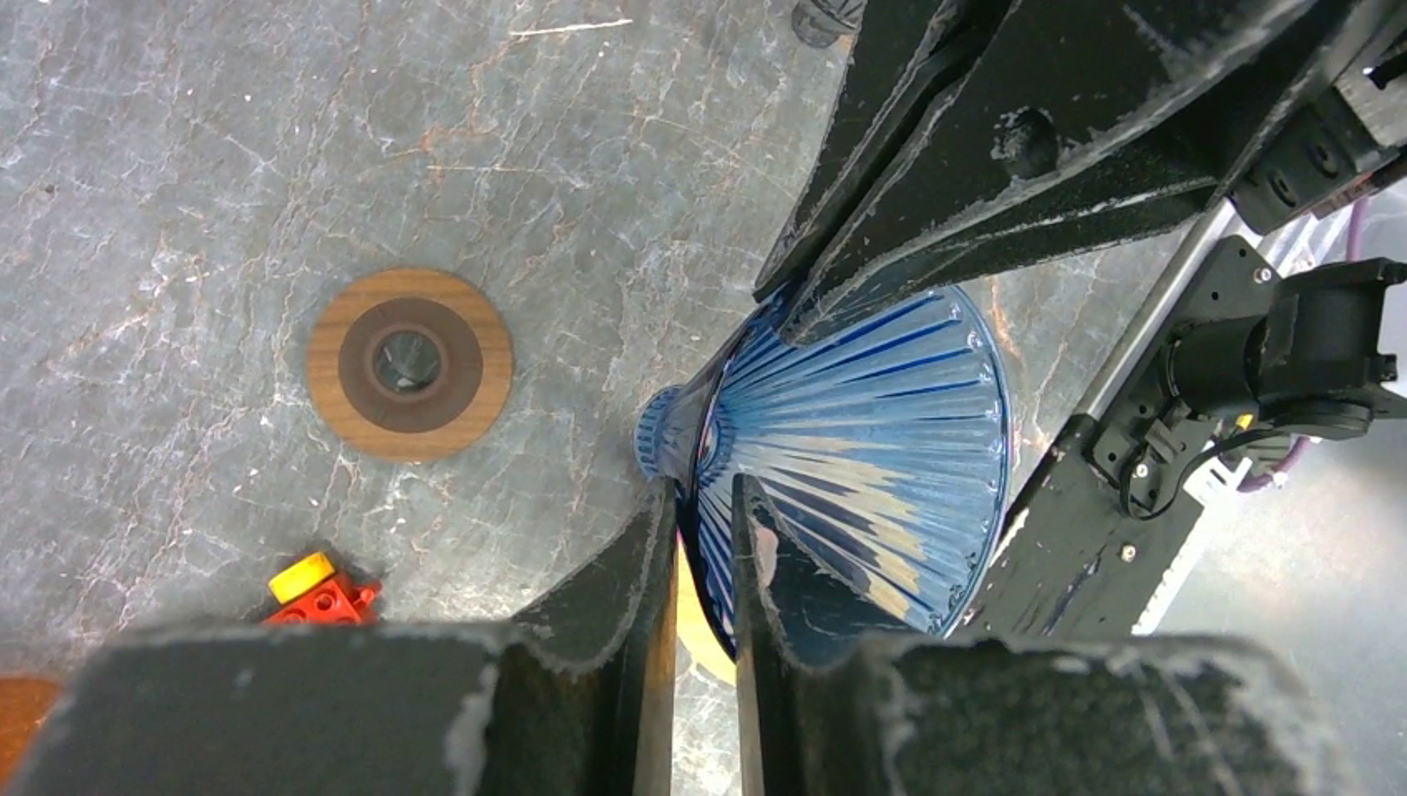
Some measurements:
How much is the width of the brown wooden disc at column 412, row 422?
about 10 cm
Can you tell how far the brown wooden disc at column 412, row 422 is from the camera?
about 36 cm
